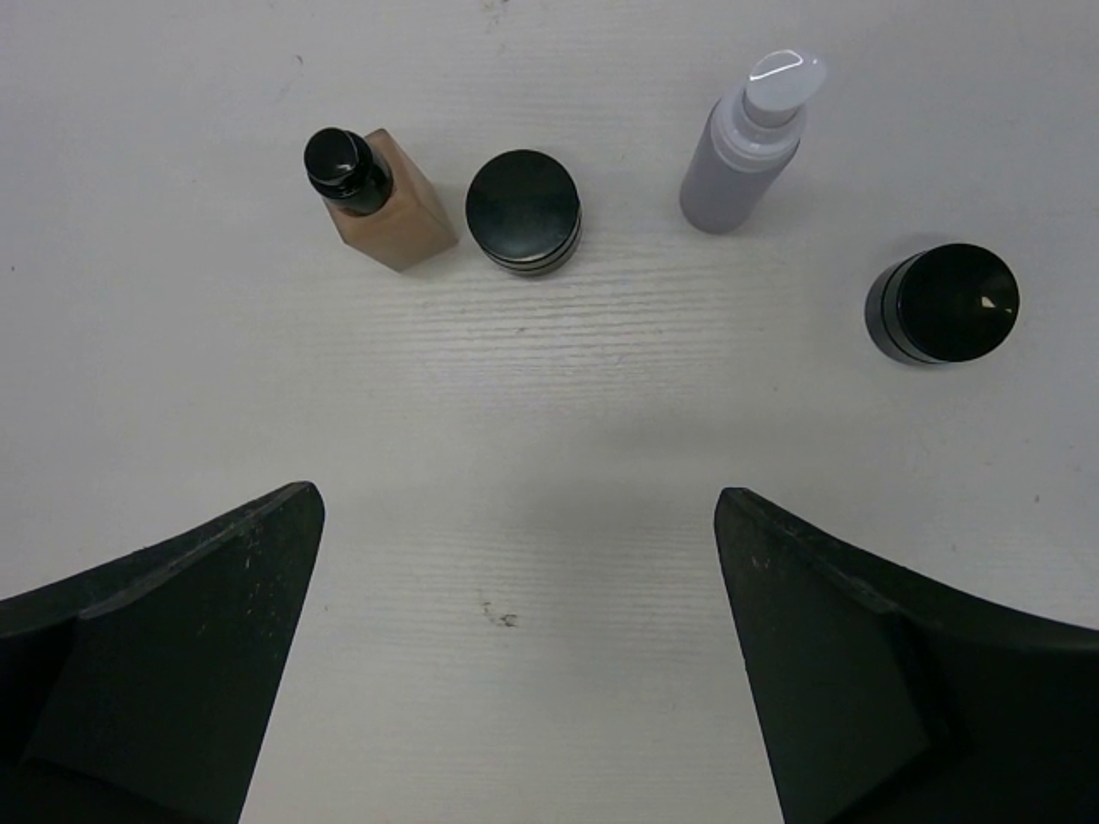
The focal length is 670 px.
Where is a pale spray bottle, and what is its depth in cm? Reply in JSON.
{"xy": [752, 129], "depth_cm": 19.4}
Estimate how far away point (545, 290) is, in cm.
29.2
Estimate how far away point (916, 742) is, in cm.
7.1
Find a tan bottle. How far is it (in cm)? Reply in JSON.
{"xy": [387, 213], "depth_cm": 23.0}
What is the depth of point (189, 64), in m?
0.301
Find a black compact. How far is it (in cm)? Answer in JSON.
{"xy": [524, 213], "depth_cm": 25.9}
